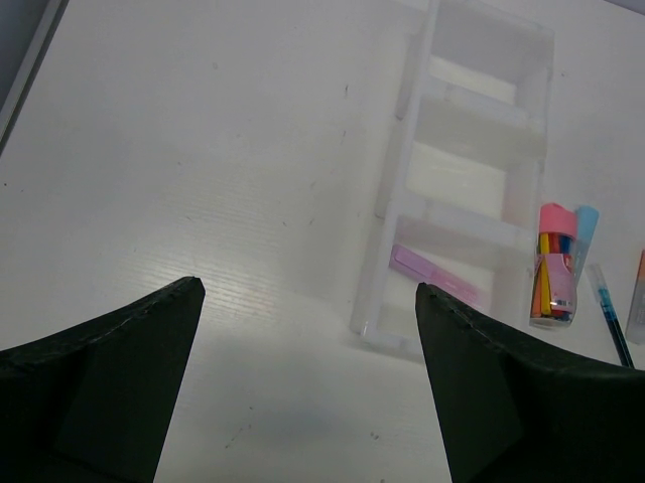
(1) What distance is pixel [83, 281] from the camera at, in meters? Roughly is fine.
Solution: 0.35 metres
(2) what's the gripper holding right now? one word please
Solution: nothing
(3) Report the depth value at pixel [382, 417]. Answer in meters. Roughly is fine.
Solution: 0.37 metres
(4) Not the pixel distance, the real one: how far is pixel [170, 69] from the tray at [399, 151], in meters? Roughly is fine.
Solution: 0.25 metres
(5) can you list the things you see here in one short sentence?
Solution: there's a three-section clear tray with a pink stick-like item in it, a pink-topped tube of colourful sticks, a light blue item, a thin blue and black pen-like stick and part of an orange and clear item, all on a white table.
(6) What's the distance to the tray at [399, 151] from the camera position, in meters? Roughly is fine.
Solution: 0.35 metres
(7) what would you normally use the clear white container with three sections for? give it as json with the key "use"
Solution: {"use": "sorting and storing small items"}
